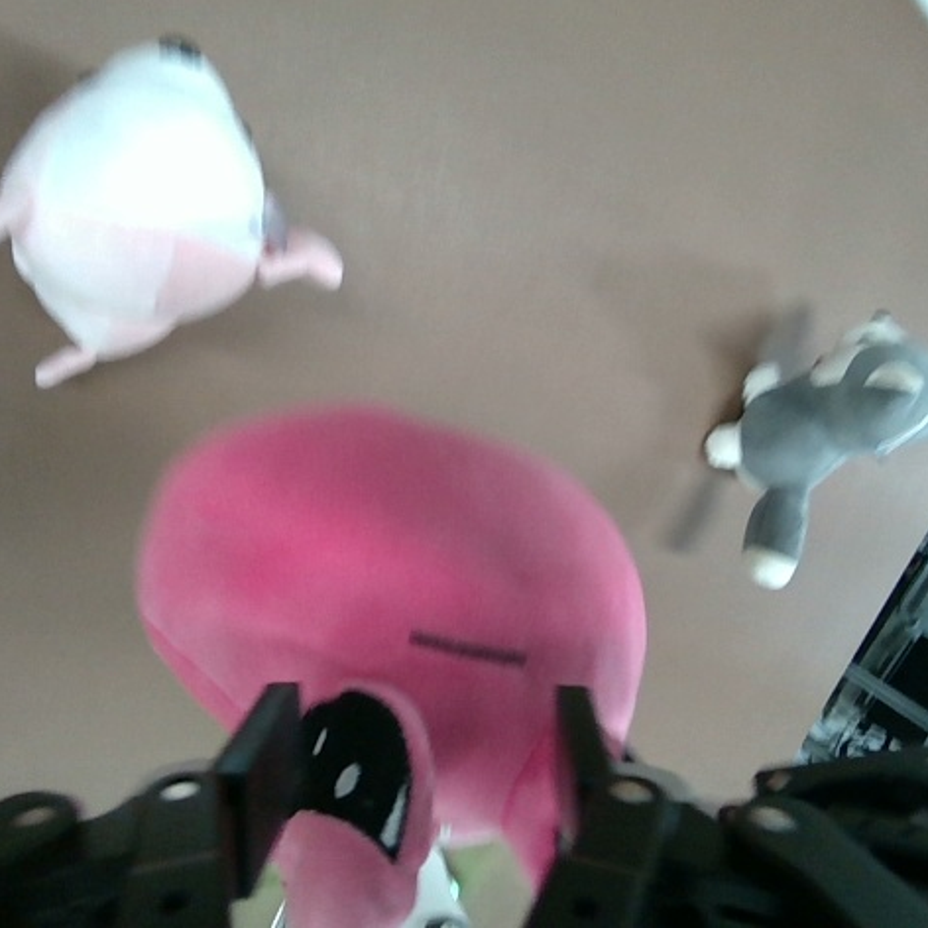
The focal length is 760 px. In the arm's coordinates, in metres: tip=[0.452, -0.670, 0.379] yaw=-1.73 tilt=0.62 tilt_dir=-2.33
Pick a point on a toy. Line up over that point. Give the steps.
Toy: pixel (409, 575)
Spot straight below the gripper: (406, 725)
Error right in the picture ≈ 0.012 m
Error up in the picture ≈ 0.026 m
Picture right, in the arm's axes = (cos(yaw), sin(yaw)) = (cos(-1.73), sin(-1.73)) = (-0.159, -0.987)
Picture up, in the arm's axes = (-sin(yaw), cos(yaw)) = (0.987, -0.159)
Move = error right · picture right + error up · picture up = 0.012 · (-0.159, -0.987) + 0.026 · (0.987, -0.159) = (0.024, -0.016) m
Goal = tip + move = (0.452, -0.670) + (0.024, -0.016) = (0.476, -0.686) m
Length of the move = √(0.024² + (-0.016)²) = 0.029 m
Already lined up (within 0.02 m)? 0.029 ≥ 0.02, so no
